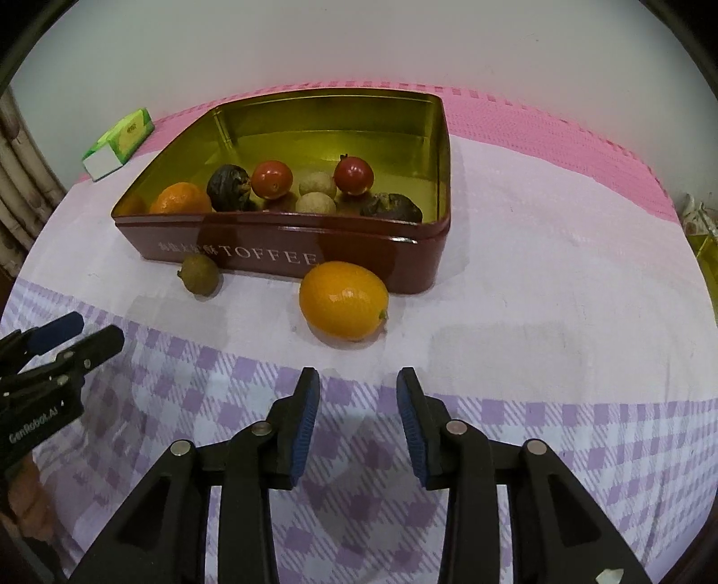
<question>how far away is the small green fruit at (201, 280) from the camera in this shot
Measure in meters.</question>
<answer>0.143 meters</answer>
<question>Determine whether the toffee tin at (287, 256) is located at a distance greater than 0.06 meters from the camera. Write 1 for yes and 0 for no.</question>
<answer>1</answer>
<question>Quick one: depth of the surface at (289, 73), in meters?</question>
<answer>0.311 meters</answer>
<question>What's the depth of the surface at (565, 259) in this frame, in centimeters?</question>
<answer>15.3 centimeters</answer>
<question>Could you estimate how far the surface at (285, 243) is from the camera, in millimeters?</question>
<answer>129 millimeters</answer>
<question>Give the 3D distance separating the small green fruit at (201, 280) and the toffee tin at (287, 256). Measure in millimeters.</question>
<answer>56 millimeters</answer>
